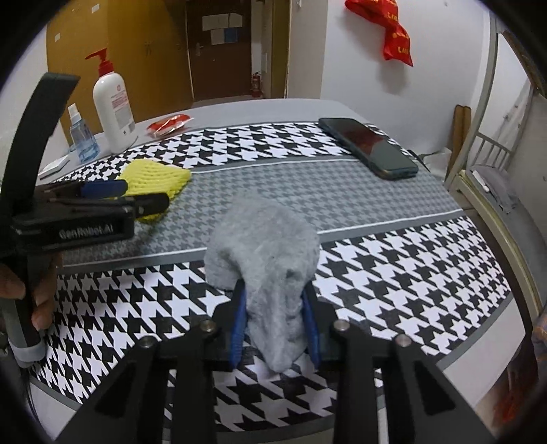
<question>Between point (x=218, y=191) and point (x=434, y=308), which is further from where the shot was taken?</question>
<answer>point (x=218, y=191)</answer>
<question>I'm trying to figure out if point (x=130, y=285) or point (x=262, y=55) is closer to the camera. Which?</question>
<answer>point (x=130, y=285)</answer>
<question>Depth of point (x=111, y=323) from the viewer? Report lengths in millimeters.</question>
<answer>105 mm</answer>
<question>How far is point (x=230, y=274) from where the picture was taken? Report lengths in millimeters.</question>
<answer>117 mm</answer>
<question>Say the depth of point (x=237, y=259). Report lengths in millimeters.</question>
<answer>109 mm</answer>
